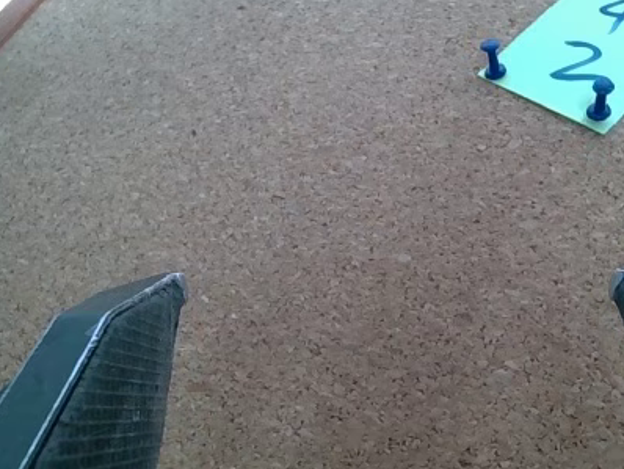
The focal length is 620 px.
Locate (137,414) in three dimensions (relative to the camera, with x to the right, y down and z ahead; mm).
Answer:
(-23, 23, 81)

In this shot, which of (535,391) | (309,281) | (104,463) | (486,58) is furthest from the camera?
(486,58)

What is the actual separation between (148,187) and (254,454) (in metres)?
0.11

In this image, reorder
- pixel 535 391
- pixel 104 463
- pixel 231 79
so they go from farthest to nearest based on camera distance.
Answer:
1. pixel 231 79
2. pixel 535 391
3. pixel 104 463

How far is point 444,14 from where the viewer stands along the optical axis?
0.804 feet

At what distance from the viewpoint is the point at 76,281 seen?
8.34 inches

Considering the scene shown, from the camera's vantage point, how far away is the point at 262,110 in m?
0.24

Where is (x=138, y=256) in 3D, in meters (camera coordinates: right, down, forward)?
(-0.058, 0.007, 0.212)

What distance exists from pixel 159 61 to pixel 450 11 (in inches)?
4.97

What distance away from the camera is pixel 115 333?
0.250 ft

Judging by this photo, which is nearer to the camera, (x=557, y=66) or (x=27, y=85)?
(x=557, y=66)

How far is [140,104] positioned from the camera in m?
0.26

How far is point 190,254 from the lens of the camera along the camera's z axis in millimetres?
206

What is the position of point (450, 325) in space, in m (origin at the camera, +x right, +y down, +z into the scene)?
(0.039, 0.025, 0.168)

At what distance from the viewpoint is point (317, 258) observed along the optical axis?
193 mm

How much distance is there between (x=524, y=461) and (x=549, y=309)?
0.137ft

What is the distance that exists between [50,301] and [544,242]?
0.16m

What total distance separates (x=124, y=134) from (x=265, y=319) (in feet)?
0.36

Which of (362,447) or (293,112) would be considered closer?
(362,447)

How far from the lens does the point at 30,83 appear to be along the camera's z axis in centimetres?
28.7

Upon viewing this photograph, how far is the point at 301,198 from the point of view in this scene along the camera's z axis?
0.684 ft

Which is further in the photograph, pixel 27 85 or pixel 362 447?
pixel 27 85
